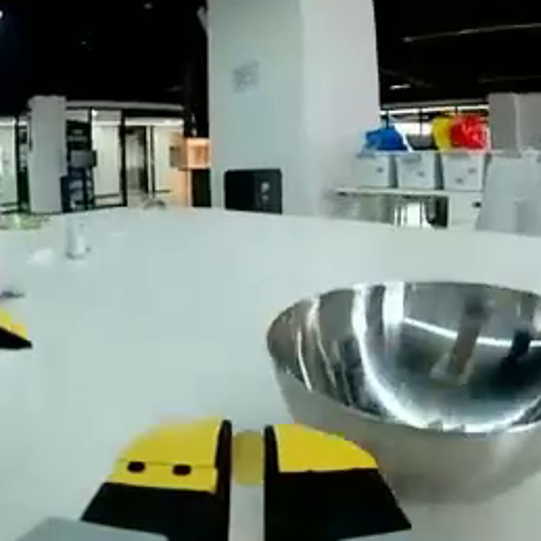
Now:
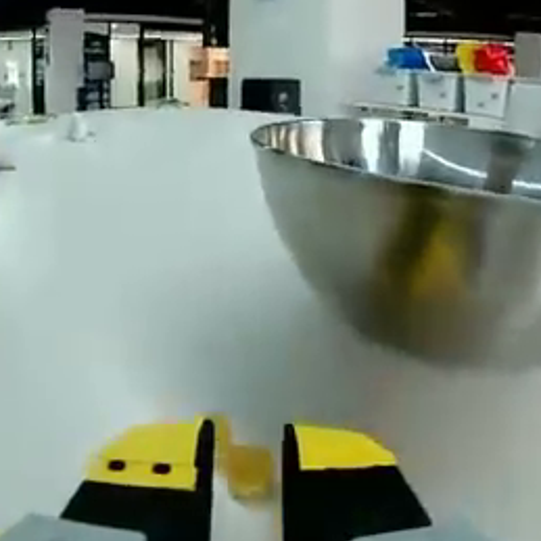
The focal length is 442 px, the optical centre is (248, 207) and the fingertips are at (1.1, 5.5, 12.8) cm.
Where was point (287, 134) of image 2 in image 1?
[290, 321]
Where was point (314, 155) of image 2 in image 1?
[314, 340]
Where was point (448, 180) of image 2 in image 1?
[423, 345]
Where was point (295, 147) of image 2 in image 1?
[299, 333]
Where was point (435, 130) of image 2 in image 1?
[413, 294]
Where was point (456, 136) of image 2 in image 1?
[431, 298]
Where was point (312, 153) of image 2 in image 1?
[312, 337]
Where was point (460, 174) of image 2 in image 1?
[434, 336]
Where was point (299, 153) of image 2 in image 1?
[303, 340]
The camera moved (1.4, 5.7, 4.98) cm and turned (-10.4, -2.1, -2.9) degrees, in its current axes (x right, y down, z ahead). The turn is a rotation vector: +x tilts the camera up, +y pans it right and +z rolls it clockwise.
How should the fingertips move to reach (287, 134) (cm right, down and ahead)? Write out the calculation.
Match in image 1: (290, 321)
Lens distortion: small
With the camera's turn undone = (290, 321) rotated by (10.4, 2.1, 2.9) degrees = (301, 241)
Shift in y = 241 - 134 = 107 px
Pixels from centre = 241 - 207 = 34 px
Depth = (focal length * move down - pixels from centre * move ahead) / shift = (442 * 5.7 - 34 * 4.98) / 107 = (2519.4 - 169.32) / 107 = 2350.08 / 107 = 22.0 cm
Right of the camera = (x - centre x) * depth / focal length = (287 - 248) * 22.0 / 442 = 1.9 cm
Down from the camera = (y - centre y) * depth / focal length = (134 - 207) * 22.0 / 442 = -3.6 cm
From the fingertips = (right, down, depth) - fingertips = (1.9, -3.6, 22.0) - (1.1, 5.5, 12.8) = (0.8, -9.1, 9.2) cm
If I closed now, would that point be between the fingertips? no
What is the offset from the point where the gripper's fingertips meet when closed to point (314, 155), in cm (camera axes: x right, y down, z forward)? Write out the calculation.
Match in image 1: (314, 340)
Lens distortion: small
With the camera's turn undone = (314, 340) rotated by (10.4, 2.1, 2.9) degrees = (323, 260)
Shift in y = 260 - 155 = 105 px
Pixels from centre = 260 - 207 = 53 px
Depth = (focal length * move down - pixels from centre * move ahead) / shift = (442 * 5.7 - 53 * 4.98) / 105 = (2519.4 - 263.94) / 105 = 2255.46 / 105 = 21.5 cm
Right of the camera = (x - centre x) * depth / focal length = (314 - 248) * 21.5 / 442 = 3.2 cm
Down from the camera = (y - centre y) * depth / focal length = (155 - 207) * 21.5 / 442 = -2.5 cm
From the fingertips = (right, down, depth) - fingertips = (3.2, -2.5, 21.5) - (1.1, 5.5, 12.8) = (2.1, -8.0, 8.7) cm
If I closed now, would that point be between the fingertips? no
